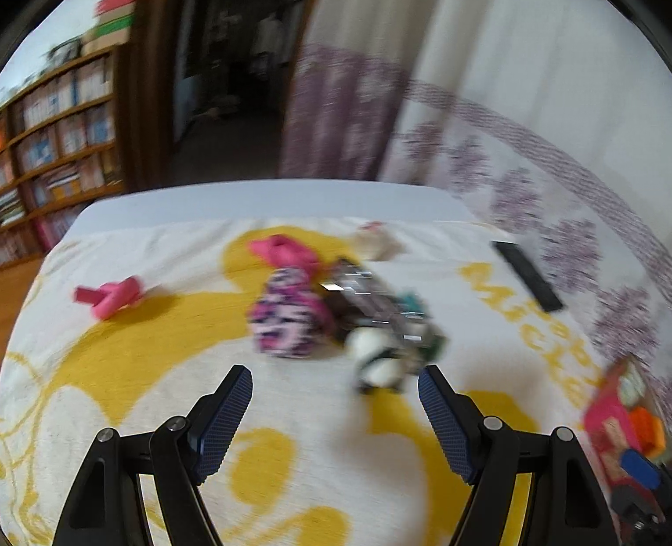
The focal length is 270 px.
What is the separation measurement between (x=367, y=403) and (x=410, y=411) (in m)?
0.035

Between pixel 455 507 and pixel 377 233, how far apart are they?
27.7 centimetres

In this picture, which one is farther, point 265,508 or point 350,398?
point 350,398

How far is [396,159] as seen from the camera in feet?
1.920

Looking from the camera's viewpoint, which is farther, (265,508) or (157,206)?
(157,206)

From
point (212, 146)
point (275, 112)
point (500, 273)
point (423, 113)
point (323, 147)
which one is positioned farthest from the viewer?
point (275, 112)

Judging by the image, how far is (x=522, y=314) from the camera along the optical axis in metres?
0.299

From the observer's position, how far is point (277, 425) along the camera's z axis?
0.159 meters

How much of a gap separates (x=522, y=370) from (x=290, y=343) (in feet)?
0.801

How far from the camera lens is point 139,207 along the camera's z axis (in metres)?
0.335

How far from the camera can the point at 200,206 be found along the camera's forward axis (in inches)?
13.96

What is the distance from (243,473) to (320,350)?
0.114 meters

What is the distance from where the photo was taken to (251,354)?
19.7cm

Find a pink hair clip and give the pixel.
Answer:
(109, 297)

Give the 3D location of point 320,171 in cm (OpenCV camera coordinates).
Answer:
(-3.9, -25.9, 65.7)

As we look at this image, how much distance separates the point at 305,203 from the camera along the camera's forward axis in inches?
15.90

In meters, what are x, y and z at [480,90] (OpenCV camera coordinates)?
(0.303, -0.396, 0.417)

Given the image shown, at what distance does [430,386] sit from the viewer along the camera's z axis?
9.7 cm
